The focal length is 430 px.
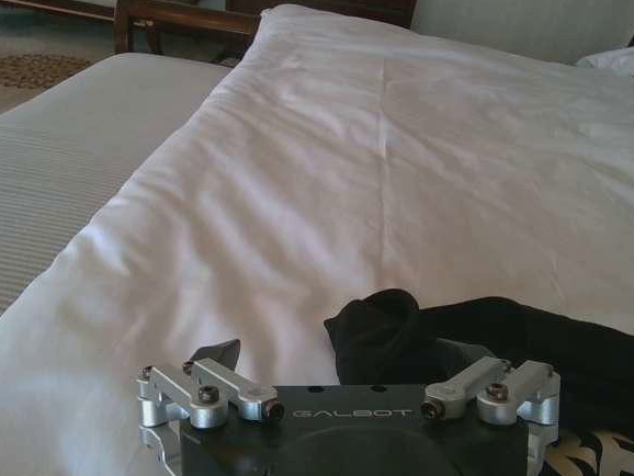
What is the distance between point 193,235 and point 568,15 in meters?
3.461

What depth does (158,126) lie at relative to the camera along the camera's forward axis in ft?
3.187

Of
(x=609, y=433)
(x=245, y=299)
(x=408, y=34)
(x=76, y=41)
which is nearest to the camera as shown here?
(x=609, y=433)

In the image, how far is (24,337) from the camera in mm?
297

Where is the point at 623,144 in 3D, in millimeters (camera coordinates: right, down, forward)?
(526, -161, 743)

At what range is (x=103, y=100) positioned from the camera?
1045 millimetres

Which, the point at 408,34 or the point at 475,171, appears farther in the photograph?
the point at 408,34

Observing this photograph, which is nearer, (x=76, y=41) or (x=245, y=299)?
(x=245, y=299)

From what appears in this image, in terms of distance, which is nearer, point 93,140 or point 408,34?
point 93,140

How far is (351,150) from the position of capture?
0.596 meters

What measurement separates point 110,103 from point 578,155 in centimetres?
99.1

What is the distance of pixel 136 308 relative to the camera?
324mm

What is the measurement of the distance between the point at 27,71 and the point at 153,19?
4.374 ft

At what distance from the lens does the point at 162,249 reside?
0.384 metres

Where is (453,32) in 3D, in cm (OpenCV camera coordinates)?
(95.9, -144.7, 306.7)

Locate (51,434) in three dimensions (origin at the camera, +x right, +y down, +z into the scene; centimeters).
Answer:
(-15.5, 11.5, 24.6)

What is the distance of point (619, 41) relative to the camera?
2.989 metres

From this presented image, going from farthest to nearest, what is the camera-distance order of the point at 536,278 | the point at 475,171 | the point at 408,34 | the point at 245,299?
the point at 408,34 > the point at 475,171 > the point at 536,278 > the point at 245,299

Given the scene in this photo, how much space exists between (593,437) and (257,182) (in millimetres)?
384

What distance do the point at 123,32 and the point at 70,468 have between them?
1.475 metres

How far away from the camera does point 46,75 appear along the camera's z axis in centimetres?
227.8

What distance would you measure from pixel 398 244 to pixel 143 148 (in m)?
0.656

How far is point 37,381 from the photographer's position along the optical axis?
271mm
